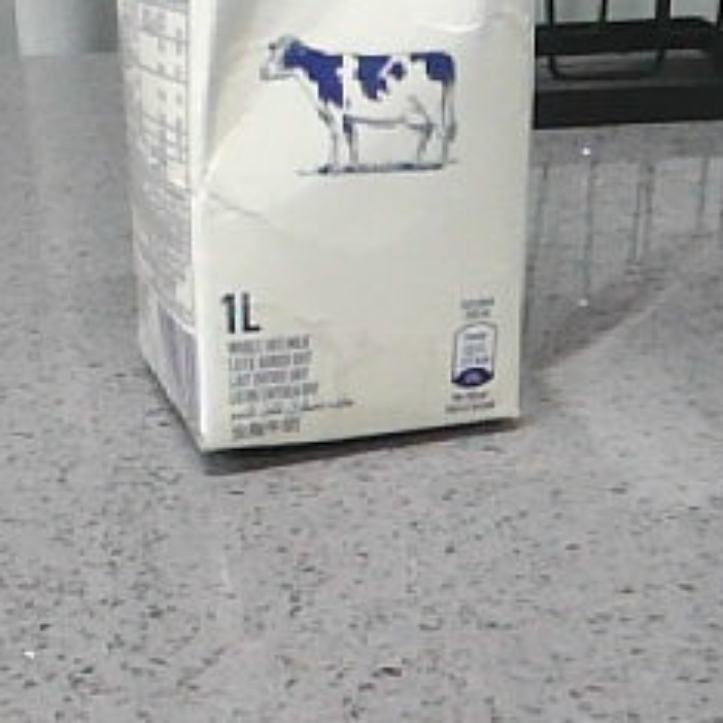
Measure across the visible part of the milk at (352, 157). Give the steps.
True size ~ 8.5 cm
Edge pixels: (131, 157), (526, 157)
Size in the image = 526 - 131 = 395 px
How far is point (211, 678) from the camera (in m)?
0.257
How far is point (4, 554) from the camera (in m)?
0.298
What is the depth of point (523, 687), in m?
0.252
